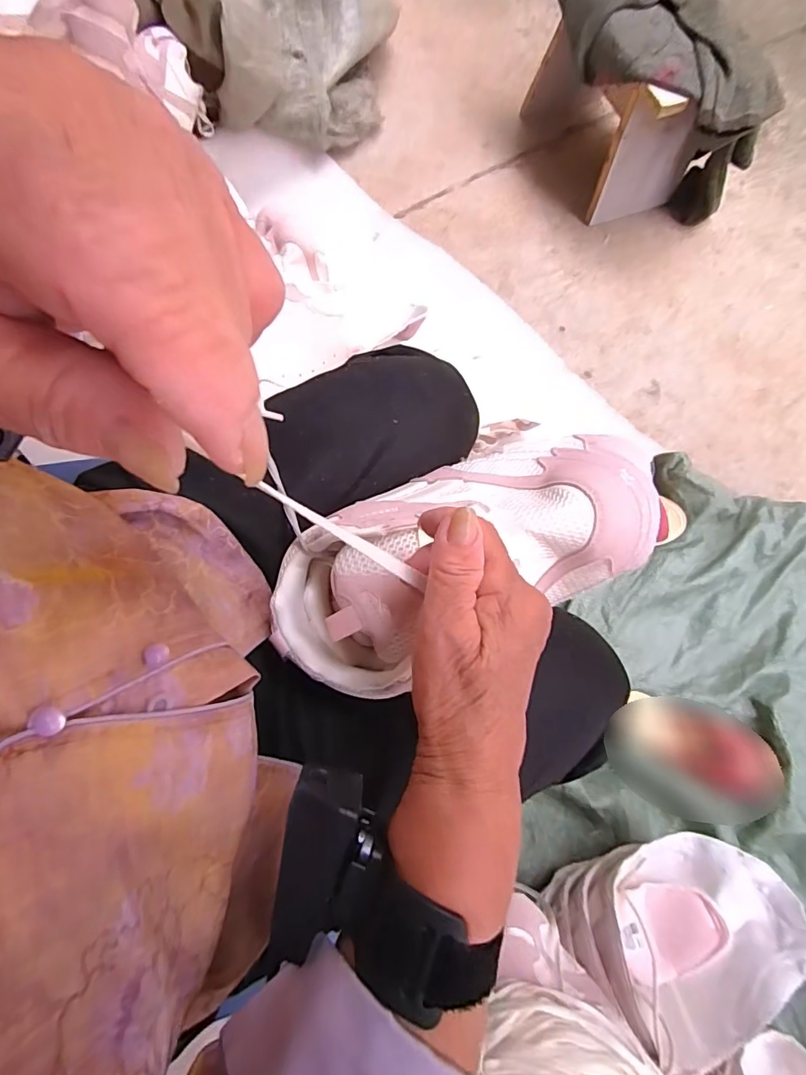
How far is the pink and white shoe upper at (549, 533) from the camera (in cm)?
32.3
